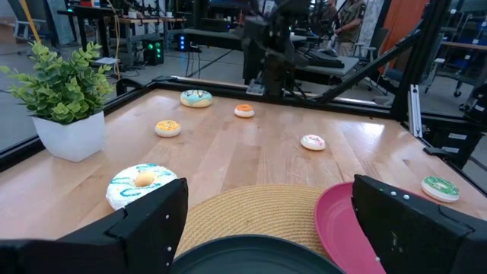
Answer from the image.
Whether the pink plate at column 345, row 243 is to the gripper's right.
Yes.

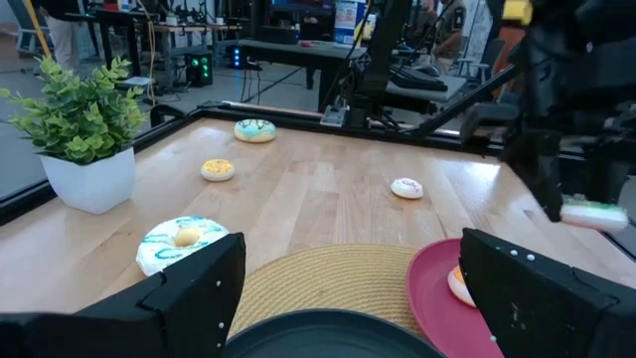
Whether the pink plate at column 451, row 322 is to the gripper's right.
Yes.

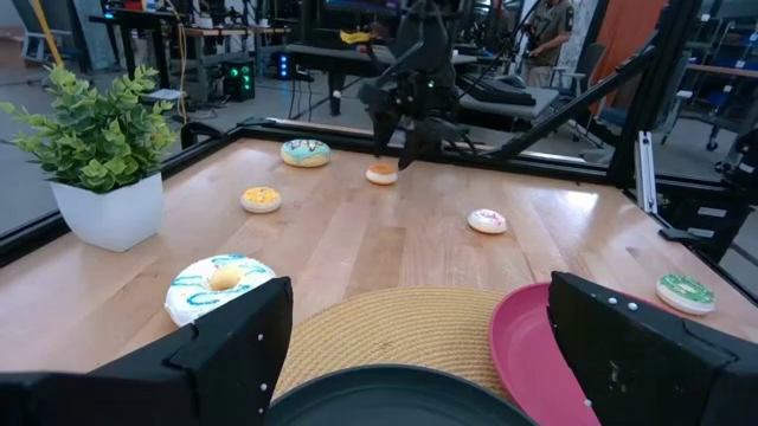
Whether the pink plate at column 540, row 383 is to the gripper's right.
Yes.

